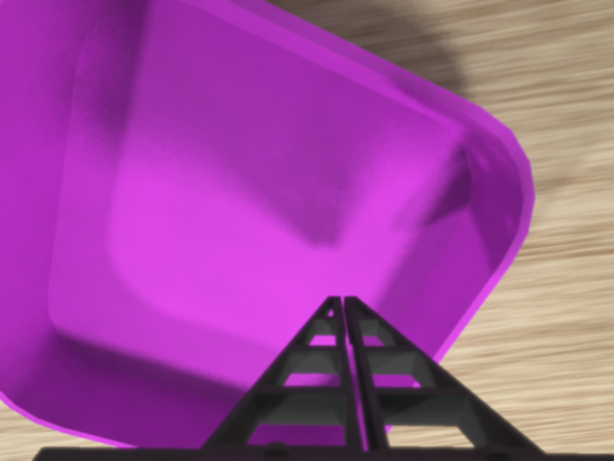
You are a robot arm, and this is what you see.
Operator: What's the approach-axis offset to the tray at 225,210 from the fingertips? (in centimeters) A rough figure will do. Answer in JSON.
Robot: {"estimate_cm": 2}
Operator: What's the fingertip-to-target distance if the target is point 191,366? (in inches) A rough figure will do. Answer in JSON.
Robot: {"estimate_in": 3}
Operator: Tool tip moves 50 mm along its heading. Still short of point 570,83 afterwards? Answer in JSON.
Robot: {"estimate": false}
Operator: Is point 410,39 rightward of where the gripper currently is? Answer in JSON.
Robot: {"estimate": true}
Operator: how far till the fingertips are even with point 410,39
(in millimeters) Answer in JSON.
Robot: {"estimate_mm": 26}
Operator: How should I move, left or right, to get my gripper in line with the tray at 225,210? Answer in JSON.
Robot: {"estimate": "left"}
